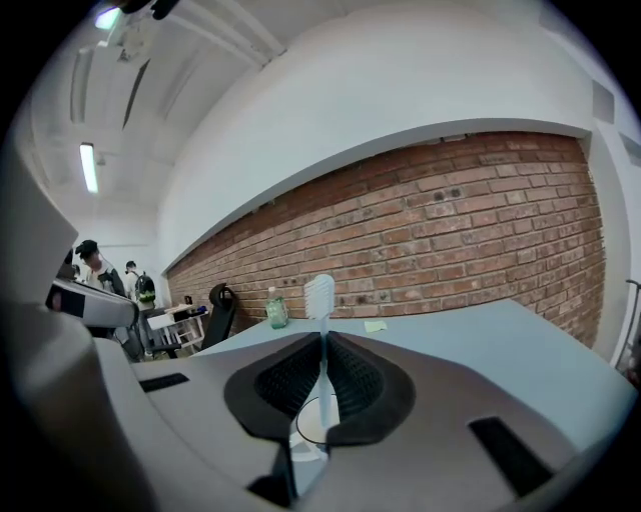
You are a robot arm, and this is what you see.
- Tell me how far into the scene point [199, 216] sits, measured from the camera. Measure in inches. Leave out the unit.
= 41.9
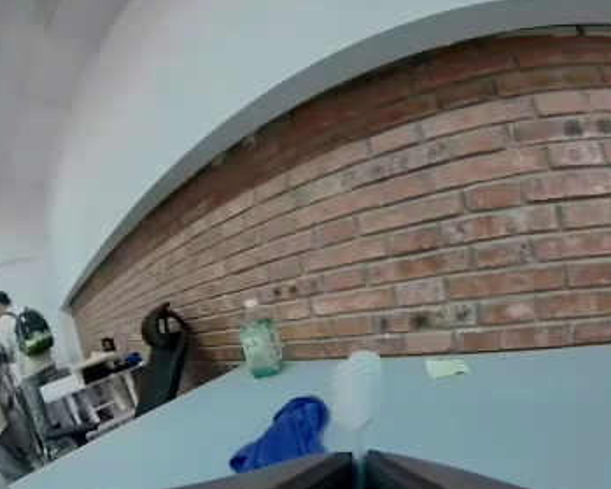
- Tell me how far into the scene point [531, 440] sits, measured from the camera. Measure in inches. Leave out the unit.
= 7.0
